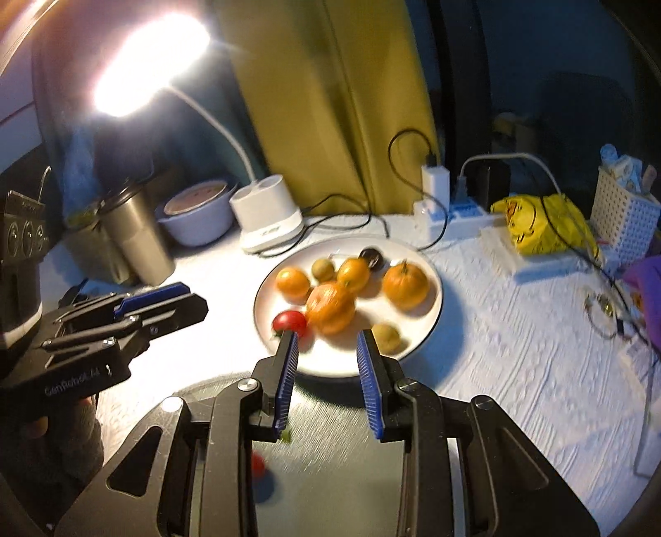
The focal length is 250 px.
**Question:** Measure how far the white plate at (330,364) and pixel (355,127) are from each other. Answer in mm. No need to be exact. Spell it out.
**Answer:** two hundred ninety-four millimetres

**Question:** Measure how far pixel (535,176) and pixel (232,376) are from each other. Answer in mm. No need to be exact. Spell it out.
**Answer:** four hundred fifteen millimetres

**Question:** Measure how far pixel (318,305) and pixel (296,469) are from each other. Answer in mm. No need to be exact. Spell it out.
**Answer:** one hundred thirty-three millimetres

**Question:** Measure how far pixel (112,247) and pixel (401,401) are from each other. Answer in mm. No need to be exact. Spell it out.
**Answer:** four hundred twenty-three millimetres

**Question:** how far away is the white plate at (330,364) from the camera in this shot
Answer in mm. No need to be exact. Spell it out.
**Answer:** two hundred two millimetres

